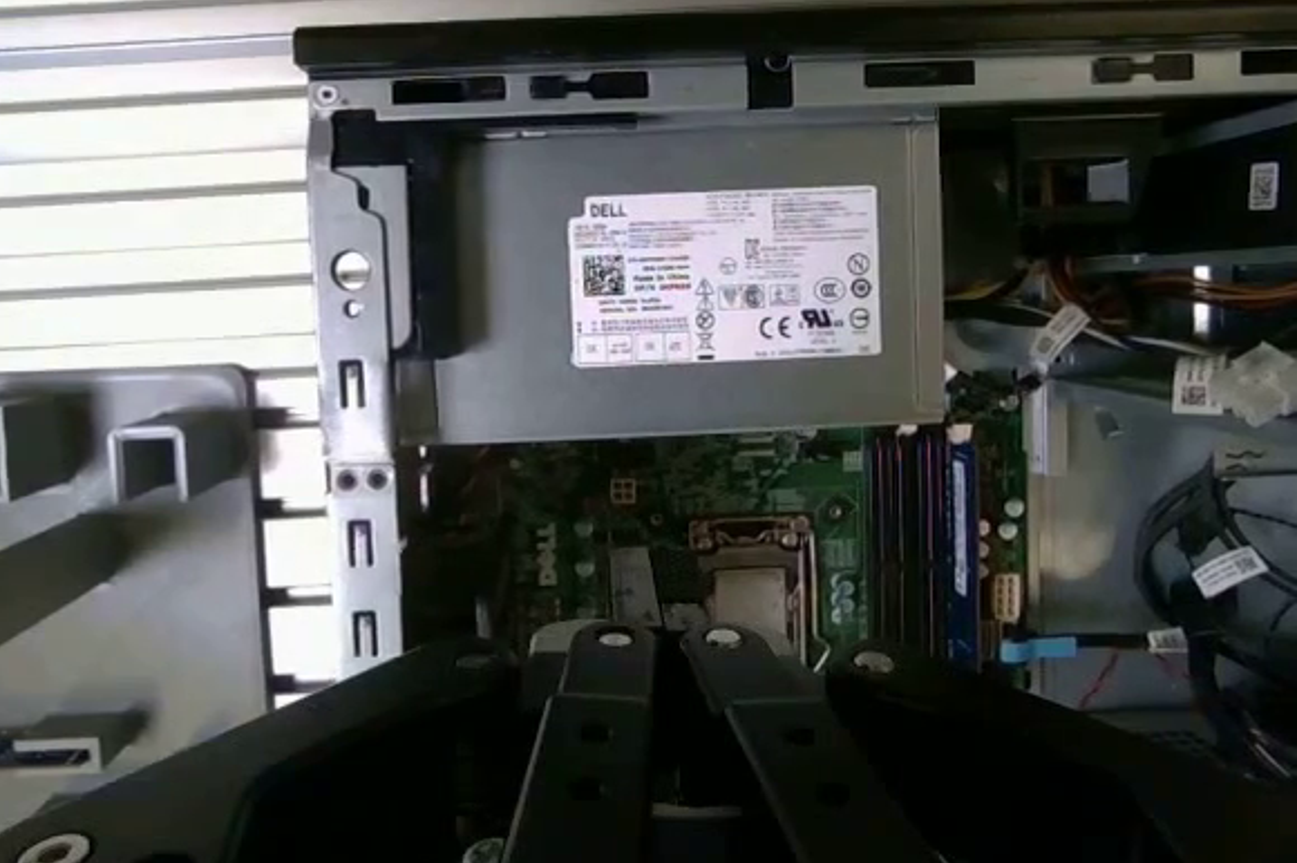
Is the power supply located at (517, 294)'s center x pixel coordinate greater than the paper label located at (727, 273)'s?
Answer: No
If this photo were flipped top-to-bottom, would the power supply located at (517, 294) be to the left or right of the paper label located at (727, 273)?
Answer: Left
